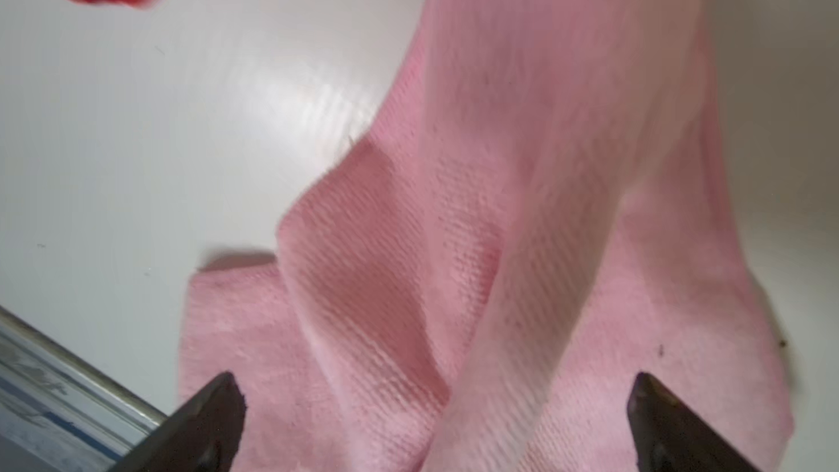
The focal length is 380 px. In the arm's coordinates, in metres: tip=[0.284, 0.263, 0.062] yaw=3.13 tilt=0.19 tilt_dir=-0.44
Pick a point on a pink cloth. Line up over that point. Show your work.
Pink cloth: at (529, 113)
Spot straight below the gripper: (446, 309)
Gap right in the picture ≈ 0.020 m
Gap up in the picture ≈ 0.060 m
Picture right, in the arm's axes = (cos(yaw), sin(yaw)) = (cos(3.13), sin(3.13)) = (-1.000, 0.012)
Picture up, in the arm's axes = (-sin(yaw), cos(yaw)) = (-0.012, -1.000)
Move = gap right · picture right + gap up · picture up = 0.020 · (-1.000, 0.012) + 0.060 · (-0.012, -1.000) = (-0.021, -0.060) m
Target = tip + move = (0.284, 0.263) + (-0.021, -0.060) = (0.263, 0.203) m
Length of the move = √((-0.021)² + (-0.060)²) = 0.064 m
Lined up already (within 0.02 m)? 0.064 ≥ 0.02, so no
